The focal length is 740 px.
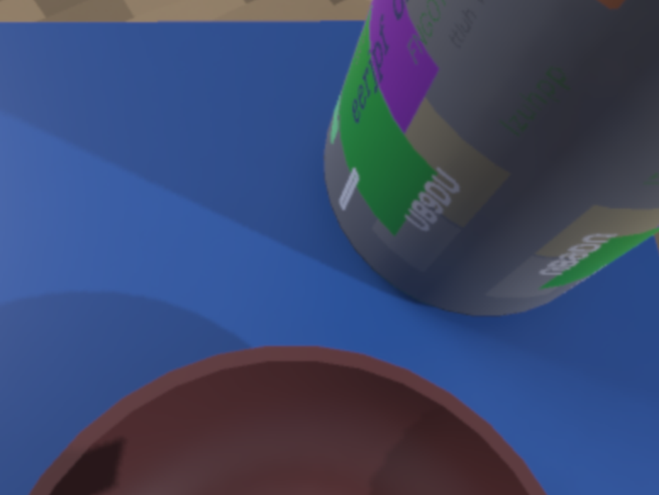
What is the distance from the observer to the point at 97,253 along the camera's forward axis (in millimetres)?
166

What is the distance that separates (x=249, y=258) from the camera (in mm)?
172

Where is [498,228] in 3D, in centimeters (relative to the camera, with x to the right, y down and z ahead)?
(3.0, -0.3, 13.0)

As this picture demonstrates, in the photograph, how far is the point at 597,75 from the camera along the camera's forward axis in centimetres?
9.2

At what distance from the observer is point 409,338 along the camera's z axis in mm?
172

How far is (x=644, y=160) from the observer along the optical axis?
10.3 centimetres

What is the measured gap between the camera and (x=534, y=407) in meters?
0.171

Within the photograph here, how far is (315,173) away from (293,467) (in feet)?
0.235

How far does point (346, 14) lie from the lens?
0.203m

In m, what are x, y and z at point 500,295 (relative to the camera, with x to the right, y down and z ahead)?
(0.037, 0.010, 0.158)

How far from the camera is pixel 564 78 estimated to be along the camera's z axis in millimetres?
95
